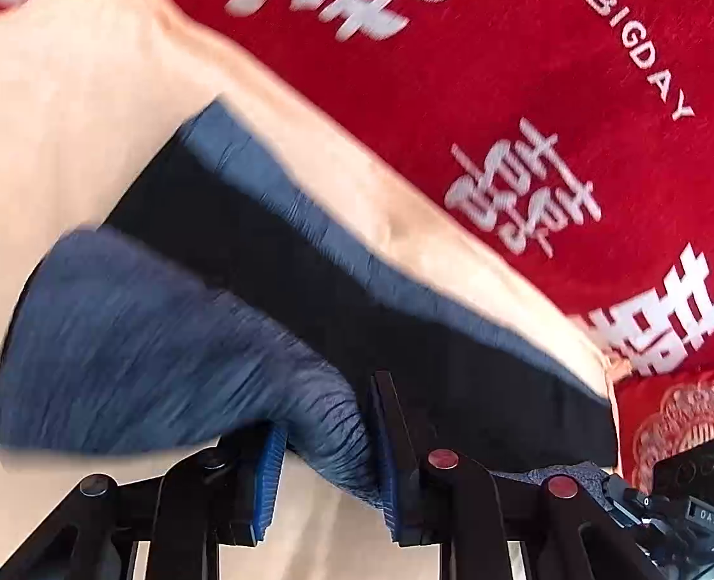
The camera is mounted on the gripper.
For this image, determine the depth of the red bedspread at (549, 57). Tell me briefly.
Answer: Measured from the camera, the red bedspread at (549, 57) is 293mm away.
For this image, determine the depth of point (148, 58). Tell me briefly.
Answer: Measured from the camera, point (148, 58) is 292mm away.
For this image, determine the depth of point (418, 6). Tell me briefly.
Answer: Measured from the camera, point (418, 6) is 278mm away.
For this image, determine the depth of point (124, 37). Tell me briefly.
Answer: Measured from the camera, point (124, 37) is 274mm away.
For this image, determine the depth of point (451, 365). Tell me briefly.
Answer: Measured from the camera, point (451, 365) is 395mm away.
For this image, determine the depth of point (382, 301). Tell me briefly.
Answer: Measured from the camera, point (382, 301) is 370mm away.
